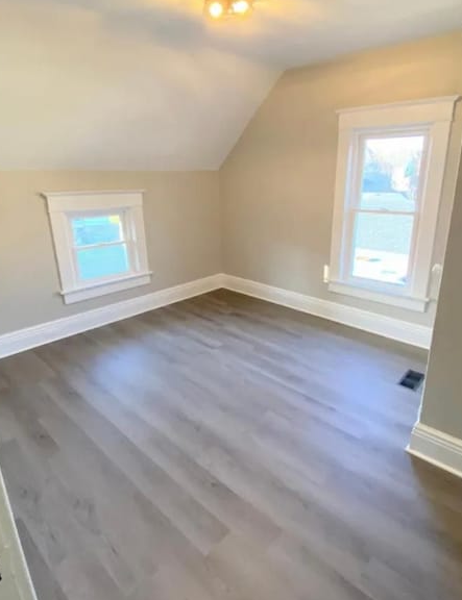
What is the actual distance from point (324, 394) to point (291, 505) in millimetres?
879

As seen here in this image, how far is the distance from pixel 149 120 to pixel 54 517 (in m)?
2.77

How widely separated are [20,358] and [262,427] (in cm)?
205

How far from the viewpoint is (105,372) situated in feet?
8.93

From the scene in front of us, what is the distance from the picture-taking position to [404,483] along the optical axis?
69.9 inches

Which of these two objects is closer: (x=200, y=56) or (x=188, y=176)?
(x=200, y=56)

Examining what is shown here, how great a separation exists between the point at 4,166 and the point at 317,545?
307 cm

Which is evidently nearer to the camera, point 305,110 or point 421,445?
point 421,445

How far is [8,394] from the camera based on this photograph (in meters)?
2.48

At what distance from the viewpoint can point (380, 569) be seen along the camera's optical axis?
4.67 feet

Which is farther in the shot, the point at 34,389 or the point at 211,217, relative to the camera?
the point at 211,217

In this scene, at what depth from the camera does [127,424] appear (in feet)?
7.17

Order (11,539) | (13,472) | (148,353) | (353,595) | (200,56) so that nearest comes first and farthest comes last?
1. (11,539)
2. (353,595)
3. (13,472)
4. (200,56)
5. (148,353)

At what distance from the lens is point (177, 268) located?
4.05 metres

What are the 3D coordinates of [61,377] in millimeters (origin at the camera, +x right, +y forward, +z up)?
(-1225, 2671, -544)

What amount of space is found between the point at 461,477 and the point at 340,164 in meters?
2.41

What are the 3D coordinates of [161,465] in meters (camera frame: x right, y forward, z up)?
(-0.35, 1.90, -0.82)

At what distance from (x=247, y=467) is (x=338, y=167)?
250 centimetres

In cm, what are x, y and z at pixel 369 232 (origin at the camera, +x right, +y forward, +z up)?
(123, 313, 61)

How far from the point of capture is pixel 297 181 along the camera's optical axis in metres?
3.42

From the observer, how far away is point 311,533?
61.3 inches

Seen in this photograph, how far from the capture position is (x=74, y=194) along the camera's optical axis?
307 cm

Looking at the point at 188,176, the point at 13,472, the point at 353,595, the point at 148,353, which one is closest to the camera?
the point at 353,595
